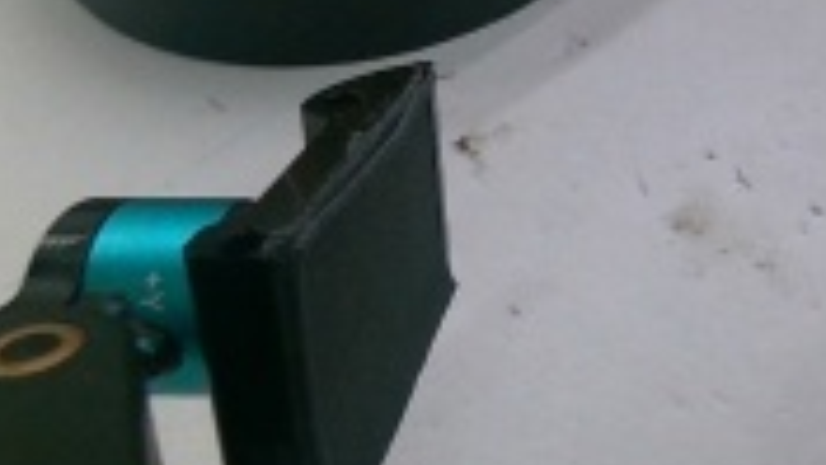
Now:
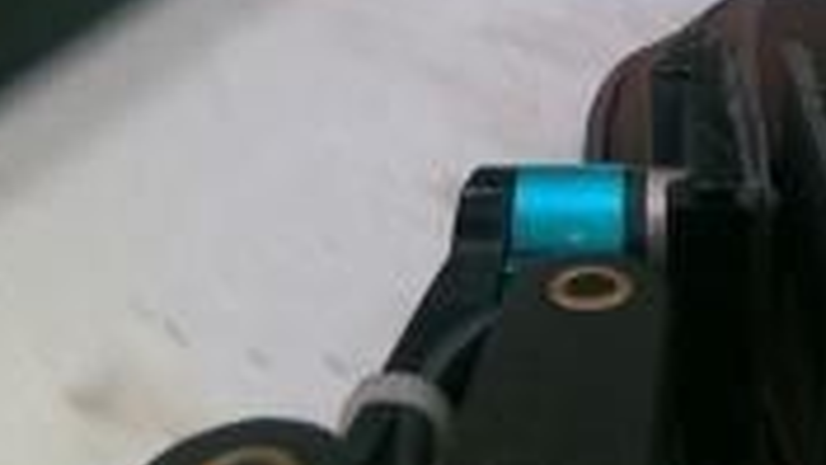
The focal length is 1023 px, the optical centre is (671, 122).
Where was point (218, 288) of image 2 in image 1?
[771, 146]
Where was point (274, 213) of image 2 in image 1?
[808, 88]
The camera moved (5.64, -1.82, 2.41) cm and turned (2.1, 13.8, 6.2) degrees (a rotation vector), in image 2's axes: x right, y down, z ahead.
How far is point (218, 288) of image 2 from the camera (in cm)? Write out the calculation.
Same point in image 1: (771, 146)
Lens distortion: small
With the camera's turn undone = (771, 146) rotated by (-2.1, -13.8, -6.2) degrees = (528, 186)
Disparity in x = 528 - 218 = 310 px
Pixels from centre = 528 - 671 = -143 px
Depth = (focal length * move right - pixels from centre * move ahead) / disparity = (1023 * 5.64 - (-143) * 2.41) / 310 = (5769.72 - (-344.63)) / 310 = 6114.35 / 310 = 19.7 cm
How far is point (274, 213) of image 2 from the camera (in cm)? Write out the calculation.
Same point in image 1: (808, 88)
Lens distortion: small
With the camera's turn undone = (808, 88) rotated by (-2.1, -13.8, -6.2) degrees = (558, 124)
Disparity in x = 558 - 274 = 284 px
Pixels from centre = 558 - 671 = -113 px
Depth = (focal length * move right - pixels from centre * move ahead) / disparity = (1023 * 5.64 - (-113) * 2.41) / 284 = (5769.72 - (-272.33)) / 284 = 6042.05 / 284 = 21.3 cm
